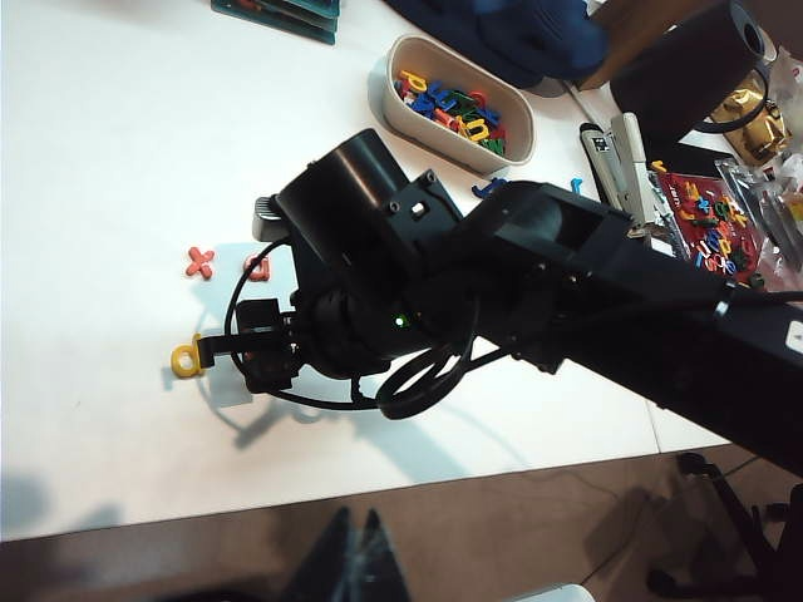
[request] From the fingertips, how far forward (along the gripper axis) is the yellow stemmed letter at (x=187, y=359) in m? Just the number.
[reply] 0.296
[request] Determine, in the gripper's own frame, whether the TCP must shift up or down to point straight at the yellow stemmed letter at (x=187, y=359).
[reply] down
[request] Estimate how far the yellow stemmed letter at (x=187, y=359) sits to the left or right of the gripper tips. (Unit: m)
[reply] 0.166 left
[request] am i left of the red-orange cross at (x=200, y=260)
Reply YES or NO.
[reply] NO
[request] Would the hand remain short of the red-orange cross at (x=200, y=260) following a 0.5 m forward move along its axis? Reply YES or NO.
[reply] NO
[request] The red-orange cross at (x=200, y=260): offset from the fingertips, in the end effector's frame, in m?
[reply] 0.167 left, 0.116 down and 0.358 forward
